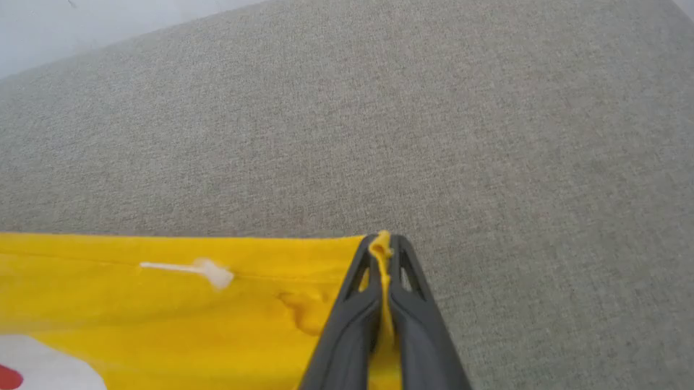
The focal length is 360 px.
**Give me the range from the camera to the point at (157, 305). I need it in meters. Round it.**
I'd say 0.17m.

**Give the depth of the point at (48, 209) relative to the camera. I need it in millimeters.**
That's 244mm.

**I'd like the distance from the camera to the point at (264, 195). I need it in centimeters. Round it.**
Roughly 21cm from the viewpoint.

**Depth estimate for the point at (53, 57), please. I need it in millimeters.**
492mm.

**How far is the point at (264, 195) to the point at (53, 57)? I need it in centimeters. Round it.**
About 47cm apart.

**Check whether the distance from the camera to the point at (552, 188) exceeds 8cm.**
yep

